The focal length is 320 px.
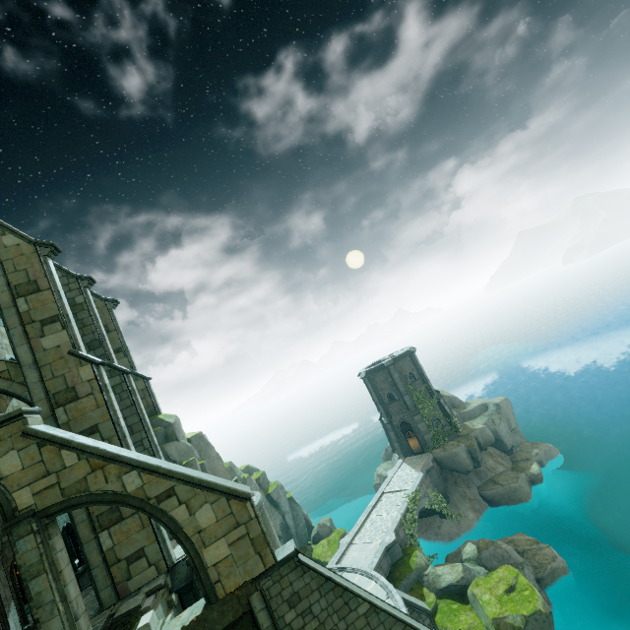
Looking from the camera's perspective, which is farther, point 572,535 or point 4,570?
point 572,535

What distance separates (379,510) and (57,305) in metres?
26.4

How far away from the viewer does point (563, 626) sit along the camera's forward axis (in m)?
17.3

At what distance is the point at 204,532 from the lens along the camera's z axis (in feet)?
32.8

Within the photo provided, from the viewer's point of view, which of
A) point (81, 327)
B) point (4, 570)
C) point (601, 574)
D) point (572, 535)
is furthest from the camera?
point (572, 535)

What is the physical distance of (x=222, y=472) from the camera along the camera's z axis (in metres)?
23.0

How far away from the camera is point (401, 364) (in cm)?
3369

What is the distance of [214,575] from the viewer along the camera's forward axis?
977 cm

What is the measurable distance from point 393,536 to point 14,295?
25809 millimetres

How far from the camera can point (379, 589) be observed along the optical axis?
17859 millimetres

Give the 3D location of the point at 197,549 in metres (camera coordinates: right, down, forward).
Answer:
(-3.67, 7.33, 9.84)

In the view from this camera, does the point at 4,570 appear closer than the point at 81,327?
Yes

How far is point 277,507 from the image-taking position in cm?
2578

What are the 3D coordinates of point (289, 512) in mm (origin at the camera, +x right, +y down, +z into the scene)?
(-2138, 16809, 26828)

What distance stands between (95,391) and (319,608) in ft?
40.0

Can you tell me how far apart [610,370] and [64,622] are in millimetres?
75817

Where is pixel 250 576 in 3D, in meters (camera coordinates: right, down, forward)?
(-2.04, 8.28, 9.98)

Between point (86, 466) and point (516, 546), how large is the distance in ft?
87.6

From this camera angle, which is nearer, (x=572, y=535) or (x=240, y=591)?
(x=240, y=591)

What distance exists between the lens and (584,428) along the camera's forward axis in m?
47.6

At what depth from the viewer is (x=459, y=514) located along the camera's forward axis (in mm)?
27234

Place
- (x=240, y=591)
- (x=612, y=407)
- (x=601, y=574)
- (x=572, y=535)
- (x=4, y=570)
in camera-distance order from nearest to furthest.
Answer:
(x=240, y=591) < (x=4, y=570) < (x=601, y=574) < (x=572, y=535) < (x=612, y=407)

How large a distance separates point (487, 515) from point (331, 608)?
23.6 m
